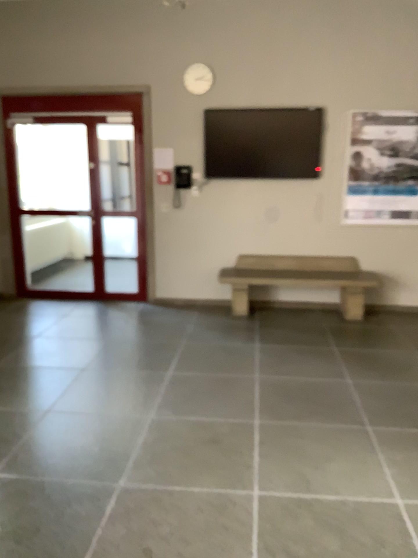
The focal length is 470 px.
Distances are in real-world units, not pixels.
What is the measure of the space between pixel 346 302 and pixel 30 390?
3179 millimetres

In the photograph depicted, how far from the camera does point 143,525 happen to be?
2.09 meters

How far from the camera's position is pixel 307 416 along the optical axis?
118 inches

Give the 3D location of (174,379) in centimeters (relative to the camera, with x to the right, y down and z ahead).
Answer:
(-26, 80, 354)

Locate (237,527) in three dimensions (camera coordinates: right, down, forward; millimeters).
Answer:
(129, 1121, 2066)

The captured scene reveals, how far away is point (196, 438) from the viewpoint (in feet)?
9.07

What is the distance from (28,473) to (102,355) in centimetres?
159

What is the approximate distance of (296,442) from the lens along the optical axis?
2.72 meters

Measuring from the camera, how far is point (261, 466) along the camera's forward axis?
250cm

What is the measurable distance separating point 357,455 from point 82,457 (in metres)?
1.52

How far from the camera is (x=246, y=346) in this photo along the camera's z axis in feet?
13.9

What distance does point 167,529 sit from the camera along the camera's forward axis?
206 centimetres

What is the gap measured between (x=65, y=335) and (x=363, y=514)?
3.14 metres

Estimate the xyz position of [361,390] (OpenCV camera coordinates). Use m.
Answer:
(1.10, 0.84, 3.36)

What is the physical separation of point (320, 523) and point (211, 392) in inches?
53.0

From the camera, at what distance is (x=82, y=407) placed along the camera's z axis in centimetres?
311

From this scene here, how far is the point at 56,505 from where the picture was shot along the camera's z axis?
2219 mm
